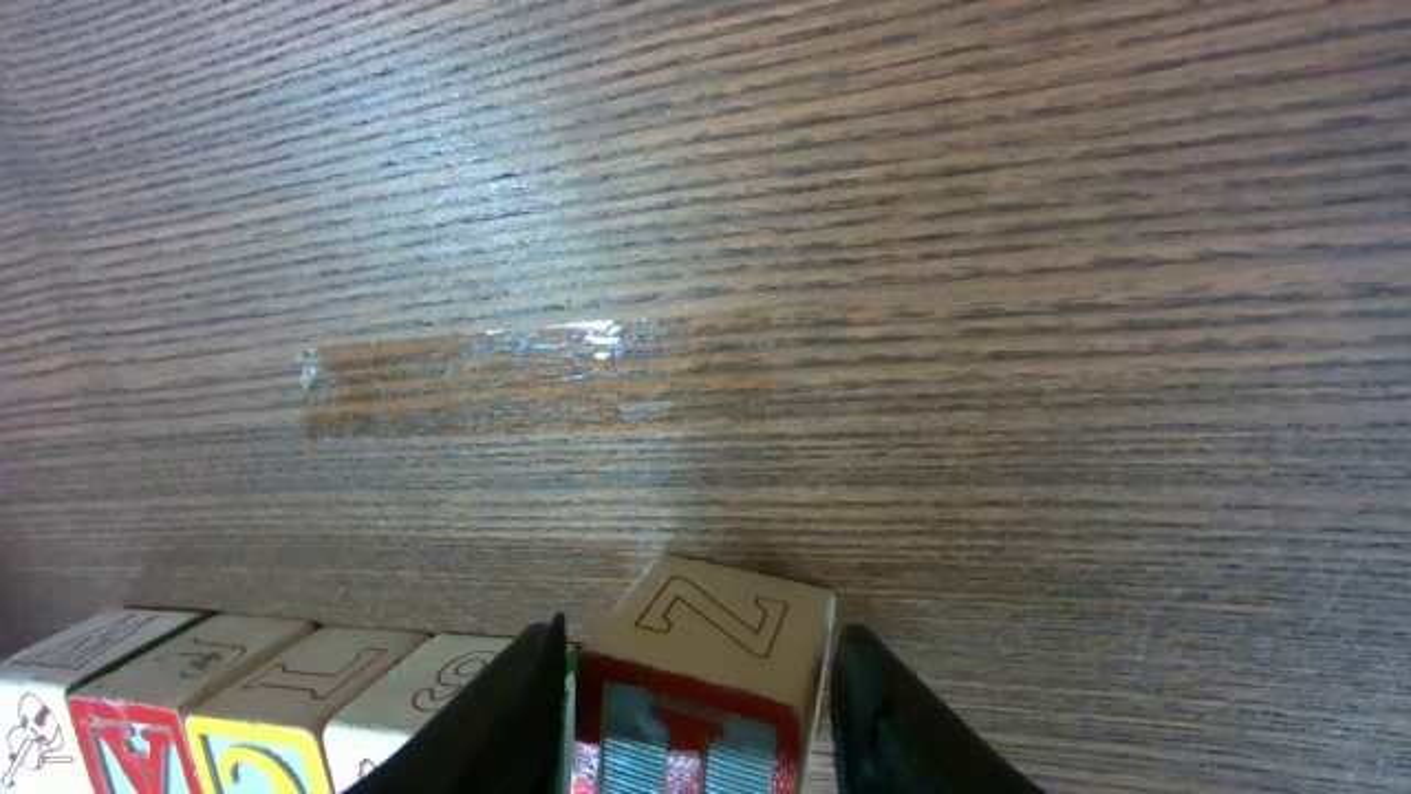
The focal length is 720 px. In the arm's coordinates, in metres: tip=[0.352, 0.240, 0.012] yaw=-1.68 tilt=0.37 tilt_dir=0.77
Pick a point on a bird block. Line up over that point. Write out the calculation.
Bird block: at (702, 664)
Where the gripper would land: (697, 658)
Error right in the image ≈ 0.003 m
Error up in the image ≈ 0.003 m
Image right, in the arm's axes = (cos(yaw), sin(yaw)) = (cos(-1.68), sin(-1.68)) = (-0.109, -0.994)
Image up, in the arm's axes = (-sin(yaw), cos(yaw)) = (0.994, -0.109)
Move = error right × image right + error up × image up = 0.003 × (-0.109, -0.994) + 0.003 × (0.994, -0.109) = (0.003, -0.003) m
New position = tip + move = (0.352, 0.240) + (0.003, -0.003) = (0.355, 0.237) m
Distance to move = √(0.003² + (-0.003)²) = 0.004 m
Lined up to begin with (within 0.02 m)? 0.004 < 0.02, so yes
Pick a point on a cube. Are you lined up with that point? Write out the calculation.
Cube: at (47, 671)
Where the gripper would land: (697, 658)
Error right in the image ≈ -0.129 m
Error up in the image ≈ -0.026 m
Image right, in the arm's axes = (cos(yaw), sin(yaw)) = (cos(-1.68), sin(-1.68)) = (-0.109, -0.994)
Image up, in the arm's axes = (-sin(yaw), cos(yaw)) = (0.994, -0.109)
Move = error right × image right + error up × image up = -0.129 × (-0.109, -0.994) + (-0.026) × (0.994, -0.109) = (-0.012, 0.131) m
New position = tip + move = (0.352, 0.240) + (-0.012, 0.131) = (0.340, 0.371) m
Distance to move = √((-0.012)² + 0.131²) = 0.132 m
Lined up (within 0.02 m)? 0.132 ≥ 0.02, so no
